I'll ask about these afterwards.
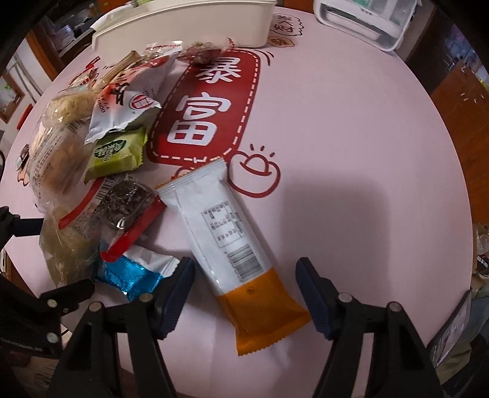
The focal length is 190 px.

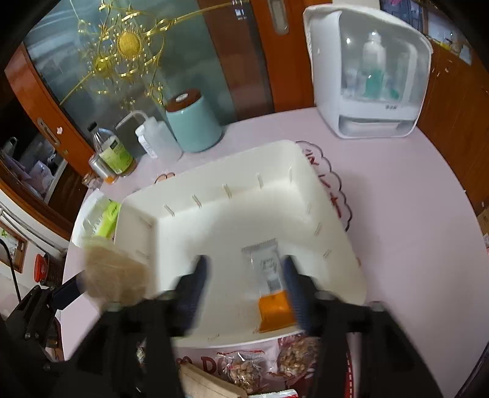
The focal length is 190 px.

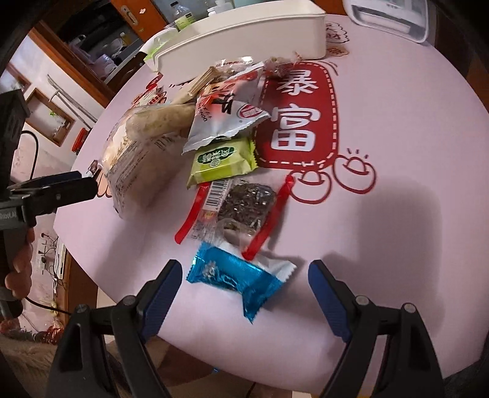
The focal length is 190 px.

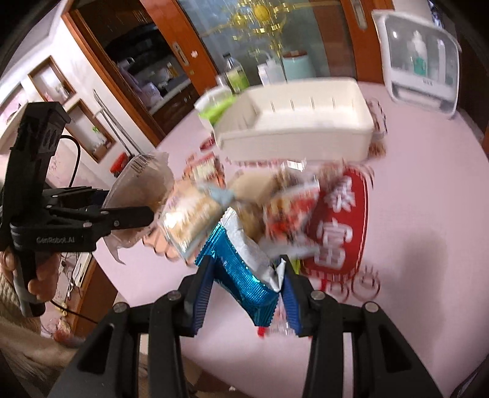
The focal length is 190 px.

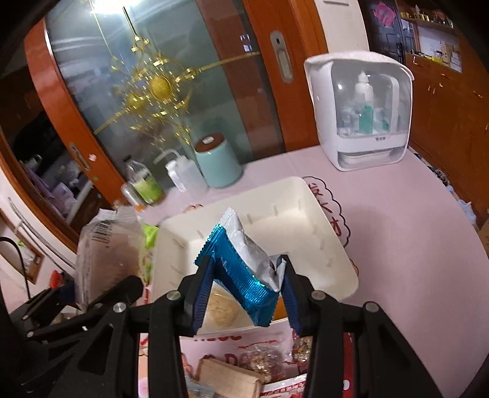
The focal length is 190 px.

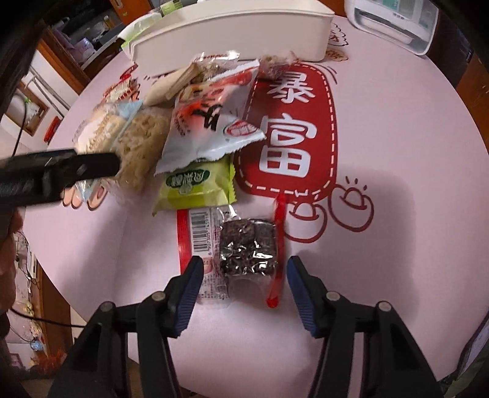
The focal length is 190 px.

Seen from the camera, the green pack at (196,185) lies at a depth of 134 mm.
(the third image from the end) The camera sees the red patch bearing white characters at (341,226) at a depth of 247 mm.
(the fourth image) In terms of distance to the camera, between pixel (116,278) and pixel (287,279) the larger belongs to pixel (116,278).
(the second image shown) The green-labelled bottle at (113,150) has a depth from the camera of 388 mm.
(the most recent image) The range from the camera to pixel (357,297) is 111 mm.
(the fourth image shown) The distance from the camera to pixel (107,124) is 1189 mm.
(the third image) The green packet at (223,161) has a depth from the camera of 162 mm.
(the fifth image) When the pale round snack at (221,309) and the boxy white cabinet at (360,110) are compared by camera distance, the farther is the boxy white cabinet.
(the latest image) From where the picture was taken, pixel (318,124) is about 157 mm away.
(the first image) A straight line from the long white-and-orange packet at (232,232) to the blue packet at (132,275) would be 68 mm long.
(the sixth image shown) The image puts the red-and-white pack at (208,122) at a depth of 111 mm.
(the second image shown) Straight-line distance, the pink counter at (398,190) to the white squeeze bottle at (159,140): 513 mm.
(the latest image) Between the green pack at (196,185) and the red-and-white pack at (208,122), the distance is 47 mm.
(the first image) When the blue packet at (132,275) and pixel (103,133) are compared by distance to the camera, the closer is the blue packet at (132,275).
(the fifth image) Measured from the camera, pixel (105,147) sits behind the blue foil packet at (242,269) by 391 mm.
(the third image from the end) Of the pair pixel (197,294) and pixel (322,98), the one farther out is pixel (322,98).
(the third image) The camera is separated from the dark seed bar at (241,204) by 137 mm.
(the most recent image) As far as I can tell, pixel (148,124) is 157 mm from the camera.
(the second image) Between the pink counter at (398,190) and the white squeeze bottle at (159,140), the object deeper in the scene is the white squeeze bottle.
